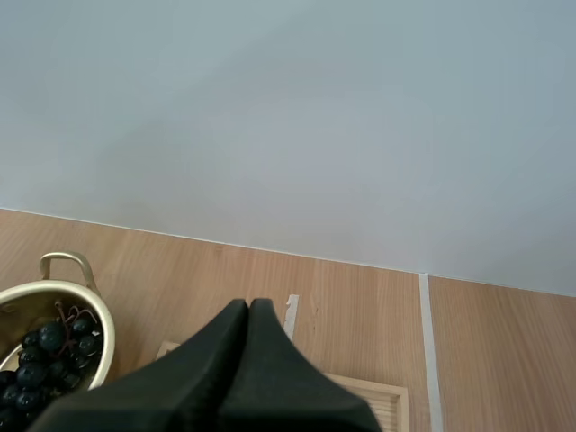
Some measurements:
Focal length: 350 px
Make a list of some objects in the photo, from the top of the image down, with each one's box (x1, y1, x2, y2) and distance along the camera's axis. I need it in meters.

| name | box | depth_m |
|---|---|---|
| gold metal pot | [0, 252, 115, 389] | 0.366 |
| wooden tray | [157, 341, 410, 432] | 0.354 |

